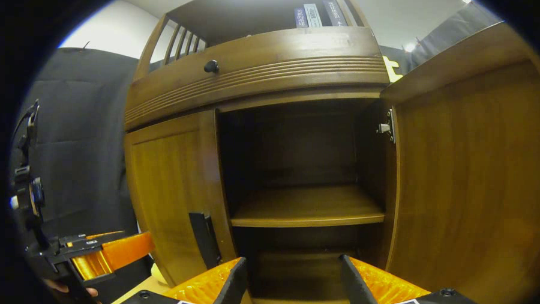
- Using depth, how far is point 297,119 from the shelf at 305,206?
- approximately 36.6 cm
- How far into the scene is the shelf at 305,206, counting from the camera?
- approximately 37.1 cm
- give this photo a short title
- open wooden cabinet
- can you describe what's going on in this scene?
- a wrist or gripper camera is looking at a wooden cabinet with a drawer above and an open door showing an empty-looking shelf inside. some books stand on top, and gripper fingers poke in at the bottom. another gripper-like device is on the left in front of a dark curtain-like backdrop.
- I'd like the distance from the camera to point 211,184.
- approximately 31.8 cm
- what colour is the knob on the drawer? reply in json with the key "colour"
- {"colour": "black"}
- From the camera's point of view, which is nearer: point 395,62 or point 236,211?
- point 236,211
